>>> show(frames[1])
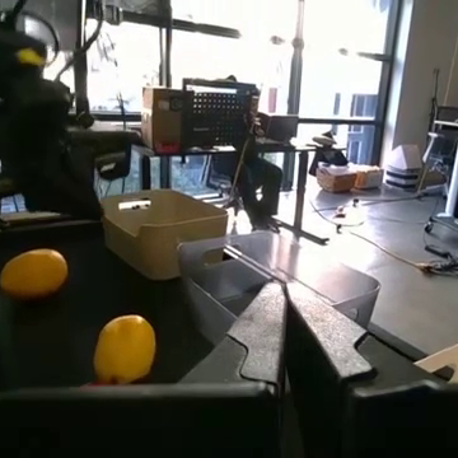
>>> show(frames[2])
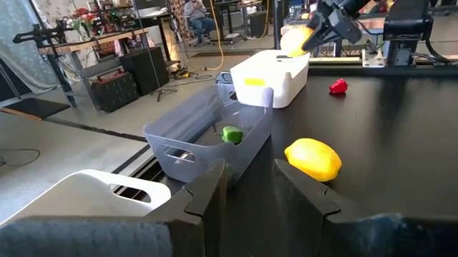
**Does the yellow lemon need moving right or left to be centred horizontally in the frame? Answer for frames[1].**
Right

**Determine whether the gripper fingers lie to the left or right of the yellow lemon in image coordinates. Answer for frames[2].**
Left

